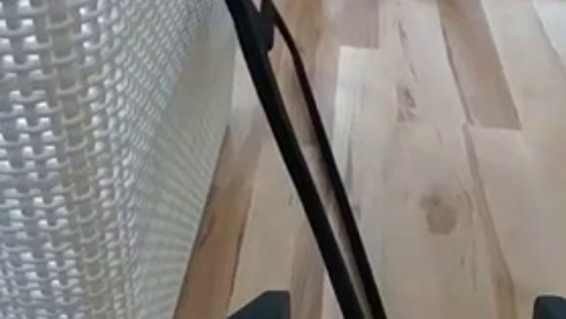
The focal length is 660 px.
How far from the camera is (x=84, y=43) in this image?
0.470 feet

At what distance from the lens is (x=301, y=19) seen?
1.905ft

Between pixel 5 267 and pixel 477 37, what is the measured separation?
1.594ft

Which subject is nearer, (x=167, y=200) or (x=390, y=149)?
(x=167, y=200)

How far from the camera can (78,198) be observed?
0.17 m

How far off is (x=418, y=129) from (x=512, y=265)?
136 mm

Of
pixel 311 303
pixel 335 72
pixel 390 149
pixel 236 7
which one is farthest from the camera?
pixel 335 72

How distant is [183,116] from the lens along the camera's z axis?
25.4 cm

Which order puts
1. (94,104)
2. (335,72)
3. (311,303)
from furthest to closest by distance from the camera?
(335,72) → (311,303) → (94,104)

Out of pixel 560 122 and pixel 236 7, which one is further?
pixel 560 122

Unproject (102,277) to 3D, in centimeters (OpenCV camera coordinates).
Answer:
(-5.0, 3.3, 18.6)

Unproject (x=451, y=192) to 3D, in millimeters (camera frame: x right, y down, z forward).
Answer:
(103, 20, 394)

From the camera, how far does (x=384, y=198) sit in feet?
1.26

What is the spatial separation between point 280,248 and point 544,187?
0.585ft

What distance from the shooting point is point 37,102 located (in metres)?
0.14

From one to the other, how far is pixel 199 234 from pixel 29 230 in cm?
18.8

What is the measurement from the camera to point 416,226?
0.37 meters

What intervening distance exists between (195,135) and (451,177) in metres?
0.18

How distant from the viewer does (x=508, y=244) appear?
35.8 cm

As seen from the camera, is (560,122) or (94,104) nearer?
(94,104)

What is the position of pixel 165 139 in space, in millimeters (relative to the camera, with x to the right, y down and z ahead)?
(-38, -6, 224)

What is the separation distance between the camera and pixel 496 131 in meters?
0.45
